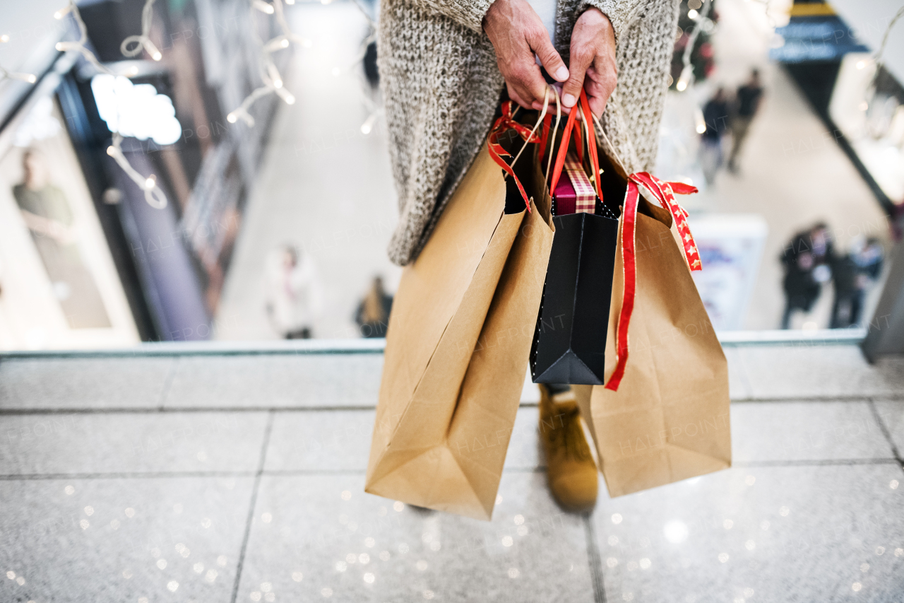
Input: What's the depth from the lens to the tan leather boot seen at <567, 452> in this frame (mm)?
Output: 917
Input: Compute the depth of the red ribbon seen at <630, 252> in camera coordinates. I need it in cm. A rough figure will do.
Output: 56
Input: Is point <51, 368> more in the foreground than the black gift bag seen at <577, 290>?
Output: no
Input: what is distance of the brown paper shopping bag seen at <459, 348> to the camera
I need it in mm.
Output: 605
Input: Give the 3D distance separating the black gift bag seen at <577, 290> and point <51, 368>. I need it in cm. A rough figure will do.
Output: 107
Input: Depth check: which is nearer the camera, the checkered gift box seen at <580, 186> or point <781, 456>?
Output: checkered gift box seen at <580, 186>
